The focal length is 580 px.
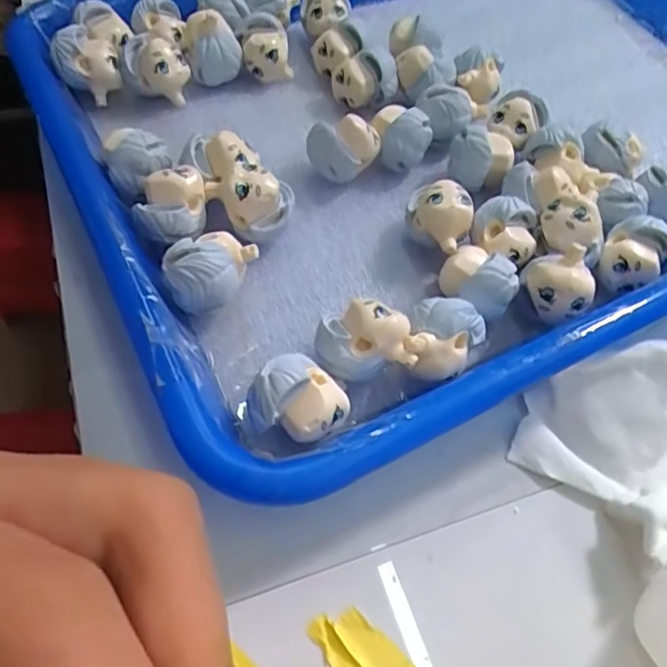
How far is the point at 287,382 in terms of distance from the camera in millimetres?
154

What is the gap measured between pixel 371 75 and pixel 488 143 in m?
0.06

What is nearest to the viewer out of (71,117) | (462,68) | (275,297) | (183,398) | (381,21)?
(183,398)

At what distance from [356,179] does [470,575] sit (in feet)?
0.48

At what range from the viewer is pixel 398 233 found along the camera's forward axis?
0.724 ft

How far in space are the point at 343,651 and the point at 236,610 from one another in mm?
30

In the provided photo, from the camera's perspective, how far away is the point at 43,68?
0.791 ft

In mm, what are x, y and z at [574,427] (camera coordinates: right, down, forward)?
(76, 29, 182)

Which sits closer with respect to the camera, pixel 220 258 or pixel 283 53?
pixel 220 258

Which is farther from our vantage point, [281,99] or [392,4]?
[392,4]

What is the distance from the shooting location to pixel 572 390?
185 mm

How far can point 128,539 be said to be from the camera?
0.299 ft

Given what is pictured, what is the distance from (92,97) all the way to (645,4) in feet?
0.96

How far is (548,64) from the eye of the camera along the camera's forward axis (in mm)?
282

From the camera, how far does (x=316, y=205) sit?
22.1 cm

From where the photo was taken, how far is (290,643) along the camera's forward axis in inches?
5.90

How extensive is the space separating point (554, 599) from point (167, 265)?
0.488ft

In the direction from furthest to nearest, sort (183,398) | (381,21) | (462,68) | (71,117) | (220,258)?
(381,21) > (462,68) > (71,117) > (220,258) > (183,398)

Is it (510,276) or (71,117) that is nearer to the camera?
(510,276)

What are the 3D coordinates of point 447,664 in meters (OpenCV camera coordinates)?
(0.030, 0.086, 0.151)

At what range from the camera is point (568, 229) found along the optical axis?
7.71 inches

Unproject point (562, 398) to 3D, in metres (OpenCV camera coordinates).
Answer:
(0.074, 0.021, 0.186)
